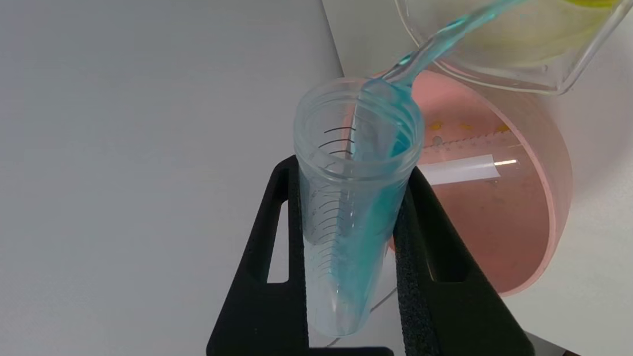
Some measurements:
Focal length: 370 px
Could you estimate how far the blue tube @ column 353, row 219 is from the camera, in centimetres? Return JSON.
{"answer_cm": 10.8}
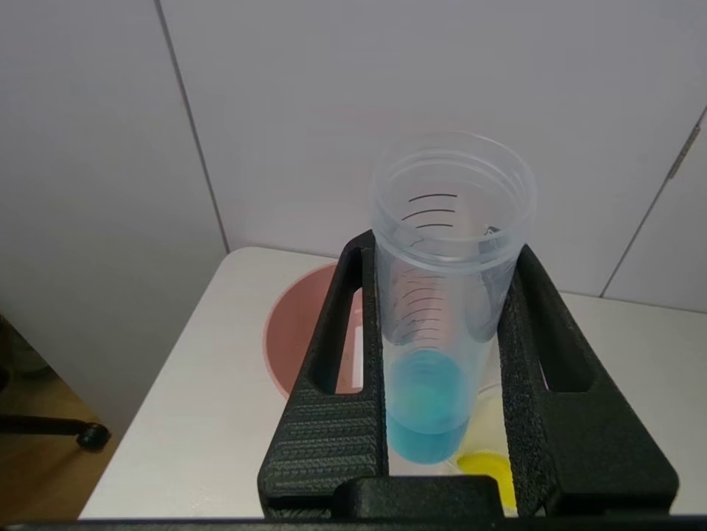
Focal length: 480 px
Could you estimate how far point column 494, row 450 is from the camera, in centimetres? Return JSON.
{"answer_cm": 36.5}
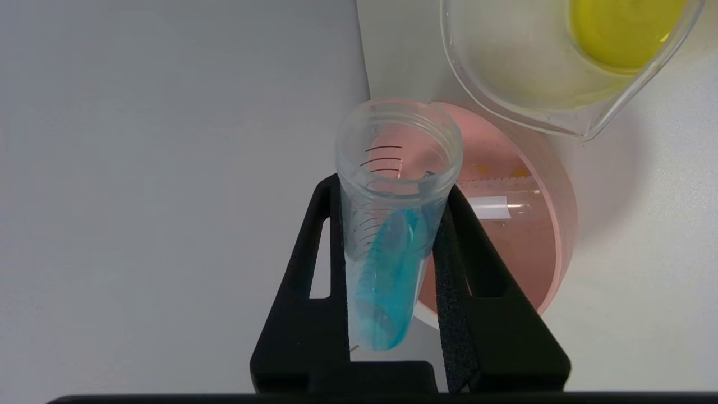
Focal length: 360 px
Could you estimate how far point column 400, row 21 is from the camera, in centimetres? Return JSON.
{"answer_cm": 29.2}
